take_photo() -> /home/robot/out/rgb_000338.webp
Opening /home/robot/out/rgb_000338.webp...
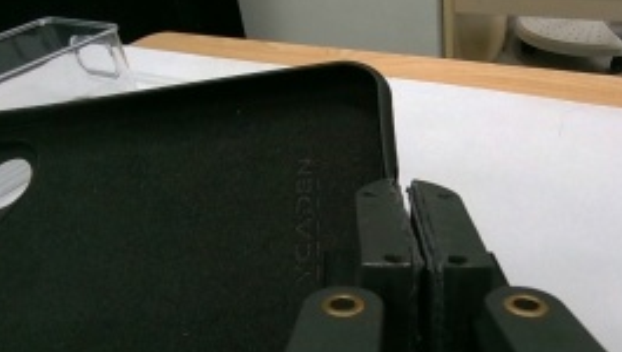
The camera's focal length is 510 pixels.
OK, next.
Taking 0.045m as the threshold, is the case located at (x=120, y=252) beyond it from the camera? yes
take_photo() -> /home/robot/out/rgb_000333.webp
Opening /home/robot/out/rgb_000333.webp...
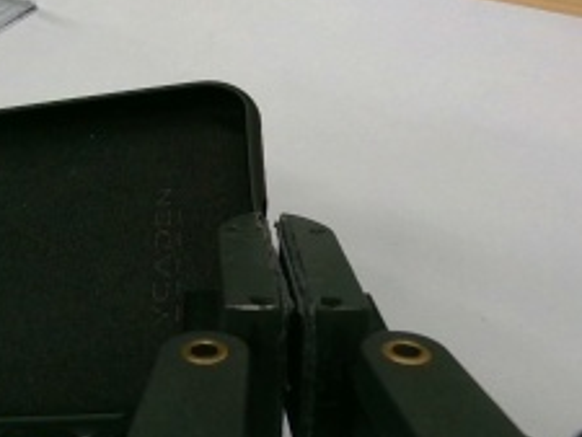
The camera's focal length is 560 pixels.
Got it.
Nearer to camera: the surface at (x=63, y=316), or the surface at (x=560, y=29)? I'd say the surface at (x=63, y=316).
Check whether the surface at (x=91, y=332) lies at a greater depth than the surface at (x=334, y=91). no
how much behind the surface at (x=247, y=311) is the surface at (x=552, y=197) The surface at (x=552, y=197) sits 0.146m further back.
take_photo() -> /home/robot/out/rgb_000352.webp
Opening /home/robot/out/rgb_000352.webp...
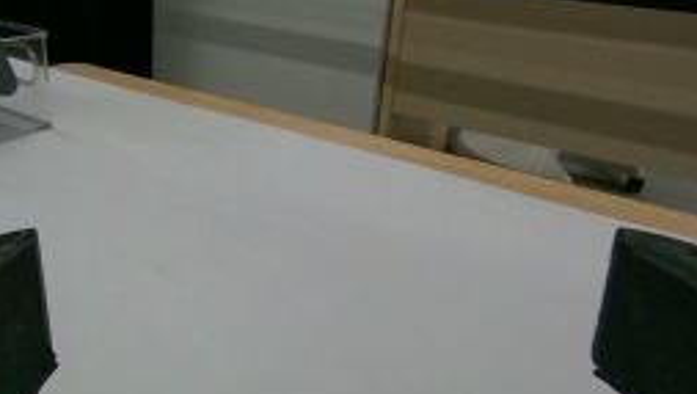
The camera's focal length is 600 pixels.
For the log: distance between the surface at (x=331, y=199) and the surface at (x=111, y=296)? They're about 0.157m apart.
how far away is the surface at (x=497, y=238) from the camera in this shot Close to 0.354m.
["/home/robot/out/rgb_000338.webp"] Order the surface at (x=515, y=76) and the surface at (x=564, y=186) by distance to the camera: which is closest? The surface at (x=564, y=186), I think.
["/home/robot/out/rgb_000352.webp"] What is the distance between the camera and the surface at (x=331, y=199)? 0.378m or so.
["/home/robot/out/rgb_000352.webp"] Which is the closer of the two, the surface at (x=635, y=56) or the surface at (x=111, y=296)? Going with the surface at (x=111, y=296).
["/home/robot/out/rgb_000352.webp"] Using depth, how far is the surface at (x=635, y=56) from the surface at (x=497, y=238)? Close to 1.116m.
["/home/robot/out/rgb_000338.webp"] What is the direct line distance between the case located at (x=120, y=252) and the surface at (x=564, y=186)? ~0.240m
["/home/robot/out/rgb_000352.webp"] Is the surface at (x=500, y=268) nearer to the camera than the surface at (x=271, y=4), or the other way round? I'd say the surface at (x=500, y=268).
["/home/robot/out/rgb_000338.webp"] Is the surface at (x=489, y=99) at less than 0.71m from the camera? yes
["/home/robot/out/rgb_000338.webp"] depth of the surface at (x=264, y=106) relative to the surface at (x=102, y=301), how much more Just about 0.025m.
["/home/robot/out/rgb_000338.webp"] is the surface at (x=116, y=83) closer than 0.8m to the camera yes
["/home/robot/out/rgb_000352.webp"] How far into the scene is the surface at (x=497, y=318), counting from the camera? I'd estimate 0.283m.
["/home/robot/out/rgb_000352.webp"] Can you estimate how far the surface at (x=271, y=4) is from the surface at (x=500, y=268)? The distance is about 1.427m.
